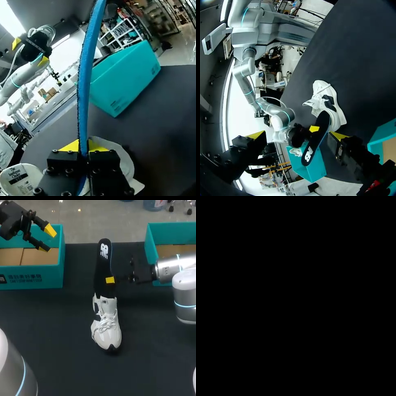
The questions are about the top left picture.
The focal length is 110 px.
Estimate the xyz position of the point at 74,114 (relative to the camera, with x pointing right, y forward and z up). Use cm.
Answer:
(-14.2, 62.4, -10.1)

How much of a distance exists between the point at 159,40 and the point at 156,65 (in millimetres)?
3131

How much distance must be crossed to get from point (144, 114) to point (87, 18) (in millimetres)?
5136

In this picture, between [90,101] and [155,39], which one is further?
[155,39]

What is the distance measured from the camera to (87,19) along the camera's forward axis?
3.969 metres

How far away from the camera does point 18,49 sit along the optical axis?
3.195 meters

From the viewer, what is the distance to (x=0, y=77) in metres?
3.408

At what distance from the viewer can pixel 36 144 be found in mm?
601

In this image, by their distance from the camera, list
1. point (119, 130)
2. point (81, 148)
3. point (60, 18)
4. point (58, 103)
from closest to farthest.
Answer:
point (81, 148)
point (119, 130)
point (58, 103)
point (60, 18)

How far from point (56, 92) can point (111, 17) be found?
11.625 ft

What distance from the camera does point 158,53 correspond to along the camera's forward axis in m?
2.516

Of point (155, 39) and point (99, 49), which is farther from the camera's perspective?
point (99, 49)

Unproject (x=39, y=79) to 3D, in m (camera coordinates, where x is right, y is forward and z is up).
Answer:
(-1.296, 2.137, 0.426)

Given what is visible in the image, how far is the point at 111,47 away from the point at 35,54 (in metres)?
4.809

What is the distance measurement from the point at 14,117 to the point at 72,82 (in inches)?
54.55

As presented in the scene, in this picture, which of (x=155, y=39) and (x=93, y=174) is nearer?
(x=93, y=174)

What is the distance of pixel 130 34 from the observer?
9.437 feet

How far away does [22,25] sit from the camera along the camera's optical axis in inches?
54.69

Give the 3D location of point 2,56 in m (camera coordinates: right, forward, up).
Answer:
(-3.176, 2.332, 1.468)

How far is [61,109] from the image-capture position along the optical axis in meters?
1.159

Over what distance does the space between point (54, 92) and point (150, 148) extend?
4456 mm

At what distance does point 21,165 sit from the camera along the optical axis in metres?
0.105

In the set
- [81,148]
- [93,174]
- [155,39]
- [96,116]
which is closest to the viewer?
[93,174]
